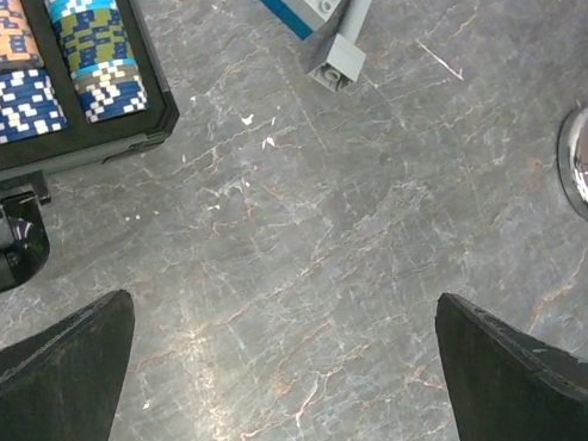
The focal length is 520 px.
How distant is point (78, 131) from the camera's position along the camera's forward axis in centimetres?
30.2

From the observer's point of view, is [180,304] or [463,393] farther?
[180,304]

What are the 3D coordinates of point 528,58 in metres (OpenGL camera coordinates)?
(0.271, 0.186, -0.599)

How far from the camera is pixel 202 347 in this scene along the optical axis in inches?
14.86

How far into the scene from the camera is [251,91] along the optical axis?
420 mm

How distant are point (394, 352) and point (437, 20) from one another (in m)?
0.334

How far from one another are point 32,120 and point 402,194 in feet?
1.053

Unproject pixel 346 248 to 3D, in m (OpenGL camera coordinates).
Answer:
(0.046, -0.025, -0.448)

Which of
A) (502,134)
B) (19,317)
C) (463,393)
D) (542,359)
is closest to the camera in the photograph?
(542,359)

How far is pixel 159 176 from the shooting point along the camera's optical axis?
0.376m

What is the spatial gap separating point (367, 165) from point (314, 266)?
108mm

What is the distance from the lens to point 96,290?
34.7 centimetres

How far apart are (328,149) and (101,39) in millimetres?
211

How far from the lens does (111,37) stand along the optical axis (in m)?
0.303

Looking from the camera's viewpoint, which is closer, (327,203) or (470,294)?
(327,203)

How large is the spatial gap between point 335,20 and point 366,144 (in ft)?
0.373

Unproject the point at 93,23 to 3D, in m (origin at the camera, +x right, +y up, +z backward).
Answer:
(-0.115, 0.113, -0.298)

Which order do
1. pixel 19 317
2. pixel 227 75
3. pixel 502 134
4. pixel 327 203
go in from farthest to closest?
pixel 502 134, pixel 327 203, pixel 227 75, pixel 19 317

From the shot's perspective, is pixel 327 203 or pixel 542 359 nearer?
pixel 542 359

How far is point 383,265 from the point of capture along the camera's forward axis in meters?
0.466

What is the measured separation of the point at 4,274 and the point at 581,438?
1.026 ft

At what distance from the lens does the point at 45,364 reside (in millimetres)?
93

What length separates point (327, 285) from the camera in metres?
0.435
